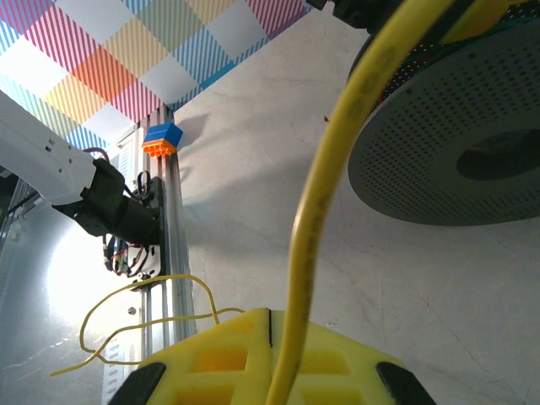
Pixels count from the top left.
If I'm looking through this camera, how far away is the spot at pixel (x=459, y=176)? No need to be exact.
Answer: It's 230 mm away.
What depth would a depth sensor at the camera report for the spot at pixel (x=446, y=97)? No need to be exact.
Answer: Around 175 mm.
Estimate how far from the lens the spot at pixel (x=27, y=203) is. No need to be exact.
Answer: I'd say 862 mm.
